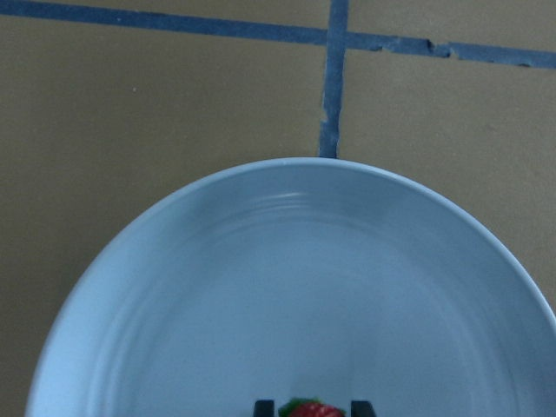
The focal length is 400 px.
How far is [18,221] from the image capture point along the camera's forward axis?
18.4 cm

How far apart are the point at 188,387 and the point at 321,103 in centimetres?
14.3

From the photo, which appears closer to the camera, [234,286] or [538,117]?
[234,286]

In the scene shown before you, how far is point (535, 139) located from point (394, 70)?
0.076 m

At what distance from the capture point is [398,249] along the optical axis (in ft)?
0.587

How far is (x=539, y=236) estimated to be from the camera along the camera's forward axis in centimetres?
18.5

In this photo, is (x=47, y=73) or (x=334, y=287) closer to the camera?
(x=334, y=287)

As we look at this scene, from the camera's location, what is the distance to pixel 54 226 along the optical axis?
18.3 centimetres

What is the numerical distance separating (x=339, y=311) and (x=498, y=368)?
70mm

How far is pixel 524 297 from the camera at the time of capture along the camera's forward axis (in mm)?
159

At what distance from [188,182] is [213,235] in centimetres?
3.1

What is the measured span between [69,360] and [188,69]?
14.1 cm

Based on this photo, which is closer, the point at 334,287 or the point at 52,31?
the point at 334,287

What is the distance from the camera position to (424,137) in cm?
19.5

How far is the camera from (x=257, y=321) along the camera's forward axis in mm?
174

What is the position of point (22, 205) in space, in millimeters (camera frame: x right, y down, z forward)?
(-119, -1, 185)

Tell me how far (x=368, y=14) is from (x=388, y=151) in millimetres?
77

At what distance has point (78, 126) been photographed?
0.194m

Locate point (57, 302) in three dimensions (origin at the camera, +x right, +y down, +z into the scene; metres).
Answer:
(-0.097, 0.042, 0.176)

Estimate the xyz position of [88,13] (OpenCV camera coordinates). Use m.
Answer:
(-0.099, -0.101, 0.208)

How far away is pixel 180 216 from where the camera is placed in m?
0.166
